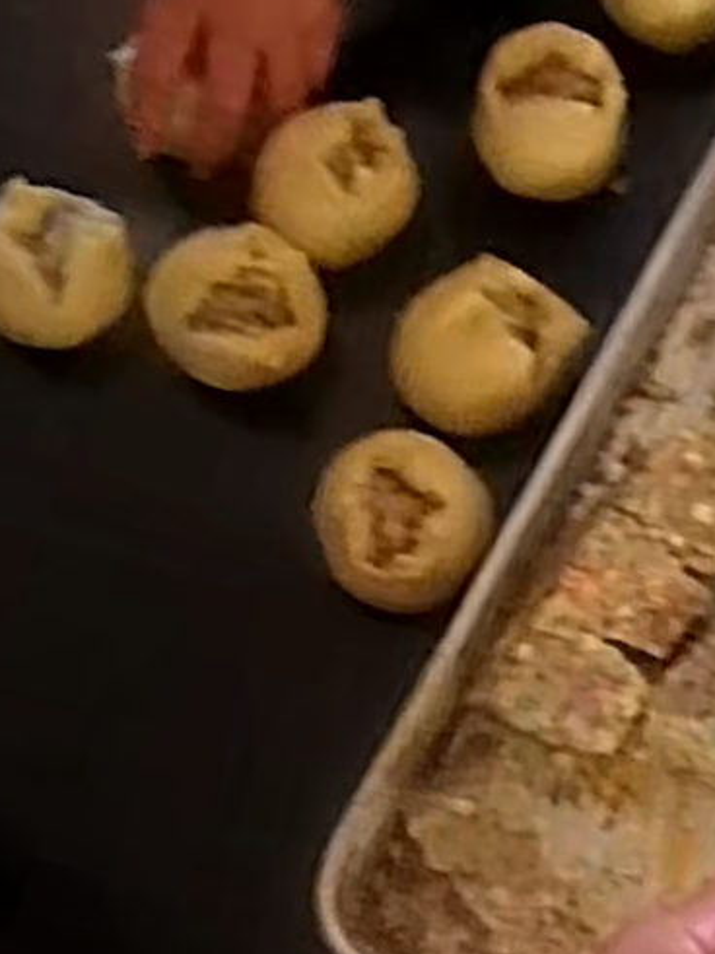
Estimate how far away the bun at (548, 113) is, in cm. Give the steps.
Edge pixels: (549, 21), (548, 204)
Physical span ~ 8.7 cm
Apparent span = sqrt((549 - 548)**2 + (204 - 21)**2) = 183 px
Focal length ~ 1430 px
Depth = focal length * physical span / apparent span = 1430 * 8.7 / 183 = 68.0 cm
